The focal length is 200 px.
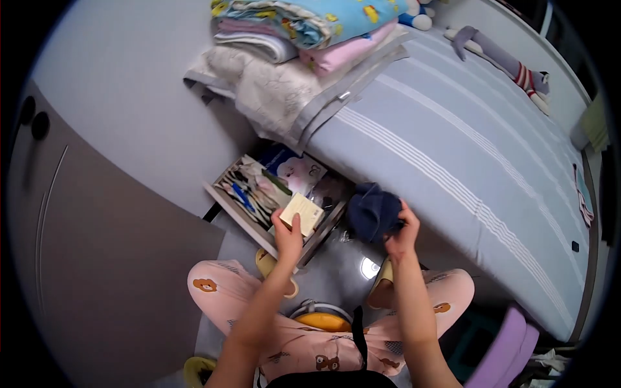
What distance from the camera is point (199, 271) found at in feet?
1.304

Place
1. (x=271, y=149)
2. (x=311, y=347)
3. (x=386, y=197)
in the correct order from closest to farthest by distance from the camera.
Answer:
(x=386, y=197)
(x=311, y=347)
(x=271, y=149)

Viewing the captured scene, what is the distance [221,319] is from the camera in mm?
366

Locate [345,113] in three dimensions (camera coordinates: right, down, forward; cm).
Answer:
(9.4, -22.3, 50.3)

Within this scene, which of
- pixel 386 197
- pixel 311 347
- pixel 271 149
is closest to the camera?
pixel 386 197

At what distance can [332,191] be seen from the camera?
2.319ft

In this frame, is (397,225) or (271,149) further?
(271,149)

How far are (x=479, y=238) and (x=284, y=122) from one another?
0.554 meters

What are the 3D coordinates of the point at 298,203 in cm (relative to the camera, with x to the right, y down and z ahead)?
(-2.9, 1.9, 49.5)

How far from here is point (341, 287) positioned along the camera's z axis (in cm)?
78.7

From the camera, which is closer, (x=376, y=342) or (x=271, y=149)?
(x=376, y=342)

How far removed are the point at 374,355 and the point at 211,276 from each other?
17.38 inches

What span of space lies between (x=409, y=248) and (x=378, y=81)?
1.698 feet

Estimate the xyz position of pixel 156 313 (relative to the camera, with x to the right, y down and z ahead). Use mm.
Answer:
(-669, 511, 550)

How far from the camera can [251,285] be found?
47.3cm

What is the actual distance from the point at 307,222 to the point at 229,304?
10.84 inches

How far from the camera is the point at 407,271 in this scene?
1.090 ft

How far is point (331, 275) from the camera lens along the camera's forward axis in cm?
83.6

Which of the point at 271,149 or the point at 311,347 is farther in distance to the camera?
the point at 271,149

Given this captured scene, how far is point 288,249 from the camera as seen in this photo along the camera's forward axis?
43.6cm

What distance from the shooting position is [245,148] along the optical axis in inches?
30.99

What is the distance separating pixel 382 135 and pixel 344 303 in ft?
2.178

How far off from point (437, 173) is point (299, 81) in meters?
0.386
